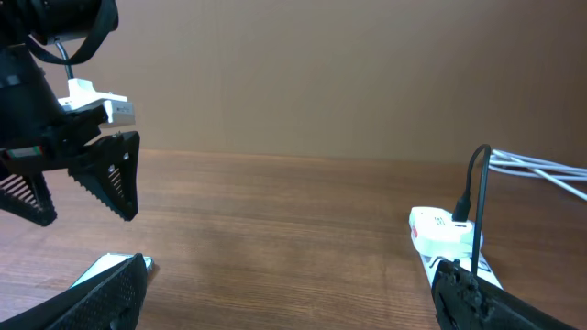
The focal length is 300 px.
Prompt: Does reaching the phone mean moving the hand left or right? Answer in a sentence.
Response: To grasp the phone, the jaws have to slide left.

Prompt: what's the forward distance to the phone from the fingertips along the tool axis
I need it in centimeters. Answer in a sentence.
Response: Along where the gripper points, the separation between its tips and the phone is 20.2 cm.

